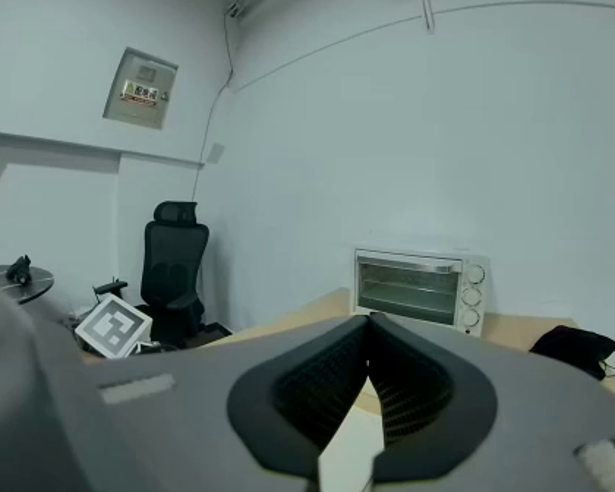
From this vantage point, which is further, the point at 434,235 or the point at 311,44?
the point at 311,44

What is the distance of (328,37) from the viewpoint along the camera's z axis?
38.98 inches

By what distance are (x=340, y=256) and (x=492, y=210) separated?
2.294ft

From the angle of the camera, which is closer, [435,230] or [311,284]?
[435,230]

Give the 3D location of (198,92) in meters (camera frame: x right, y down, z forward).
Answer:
(-0.976, -1.191, 1.573)

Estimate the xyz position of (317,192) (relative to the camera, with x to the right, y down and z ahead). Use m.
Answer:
(0.043, -0.272, 1.123)

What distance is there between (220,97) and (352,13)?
1.27 metres

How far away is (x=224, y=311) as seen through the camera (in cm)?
191.1

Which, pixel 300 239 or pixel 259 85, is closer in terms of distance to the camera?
pixel 300 239

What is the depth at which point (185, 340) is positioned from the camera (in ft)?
4.07

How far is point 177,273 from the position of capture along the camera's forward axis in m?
1.47

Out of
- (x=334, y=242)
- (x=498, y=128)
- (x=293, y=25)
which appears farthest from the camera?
(x=293, y=25)

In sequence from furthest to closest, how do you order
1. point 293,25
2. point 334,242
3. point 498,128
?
point 293,25 → point 334,242 → point 498,128

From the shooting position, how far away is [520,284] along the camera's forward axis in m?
0.56

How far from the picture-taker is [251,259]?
1.56 meters

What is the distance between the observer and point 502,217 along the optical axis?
57.5 cm

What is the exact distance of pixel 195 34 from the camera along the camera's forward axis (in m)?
1.38

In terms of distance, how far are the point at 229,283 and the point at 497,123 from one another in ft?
6.41

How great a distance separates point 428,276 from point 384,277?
0.14m

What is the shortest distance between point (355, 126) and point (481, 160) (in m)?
0.59

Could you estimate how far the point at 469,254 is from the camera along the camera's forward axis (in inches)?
18.60

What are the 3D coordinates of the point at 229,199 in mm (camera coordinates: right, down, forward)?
(-607, -336, 1709)

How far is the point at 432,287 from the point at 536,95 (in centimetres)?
81.7
